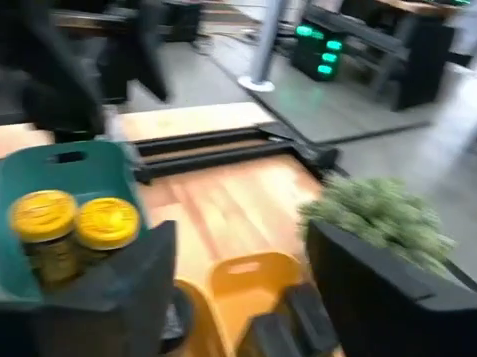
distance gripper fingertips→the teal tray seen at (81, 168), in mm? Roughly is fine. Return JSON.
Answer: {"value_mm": 360}
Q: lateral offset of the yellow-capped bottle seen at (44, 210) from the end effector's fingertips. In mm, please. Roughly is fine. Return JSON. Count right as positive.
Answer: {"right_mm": -153}
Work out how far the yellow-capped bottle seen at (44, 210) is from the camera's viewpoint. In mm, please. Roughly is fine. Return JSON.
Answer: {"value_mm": 278}
